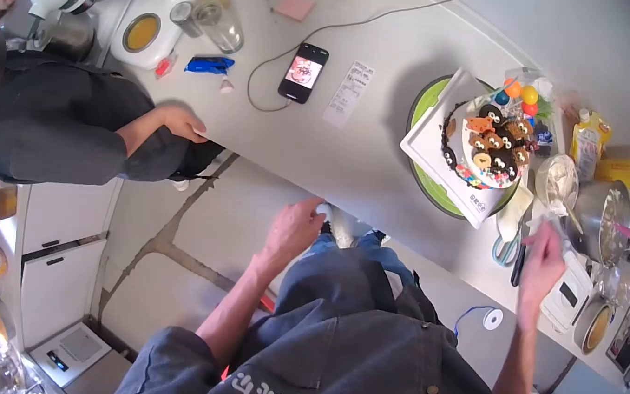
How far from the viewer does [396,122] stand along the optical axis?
24.90 inches

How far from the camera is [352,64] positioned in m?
0.625

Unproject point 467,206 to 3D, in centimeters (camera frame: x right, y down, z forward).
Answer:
(30.2, 1.5, 50.4)

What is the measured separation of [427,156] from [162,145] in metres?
0.630

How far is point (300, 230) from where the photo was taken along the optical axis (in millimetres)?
455

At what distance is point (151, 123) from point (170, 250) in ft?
3.677

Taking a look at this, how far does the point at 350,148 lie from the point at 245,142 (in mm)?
244

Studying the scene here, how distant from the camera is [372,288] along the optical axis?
1.484ft

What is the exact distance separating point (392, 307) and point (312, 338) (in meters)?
0.187

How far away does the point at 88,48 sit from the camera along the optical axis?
1.836 ft

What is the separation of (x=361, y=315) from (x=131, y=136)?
0.580 metres

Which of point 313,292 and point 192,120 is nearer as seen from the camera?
point 313,292

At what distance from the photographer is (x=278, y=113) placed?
0.640 m

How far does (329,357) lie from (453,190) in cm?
39.8

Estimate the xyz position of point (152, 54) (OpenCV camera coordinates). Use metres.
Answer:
(-0.412, -0.389, 0.600)

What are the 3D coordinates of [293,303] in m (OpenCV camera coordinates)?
(-0.032, 0.171, 0.436)

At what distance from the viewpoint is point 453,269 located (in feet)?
2.185

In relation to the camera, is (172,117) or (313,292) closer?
(313,292)

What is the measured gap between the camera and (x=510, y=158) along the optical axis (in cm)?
39.7

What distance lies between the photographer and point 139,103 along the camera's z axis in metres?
0.592
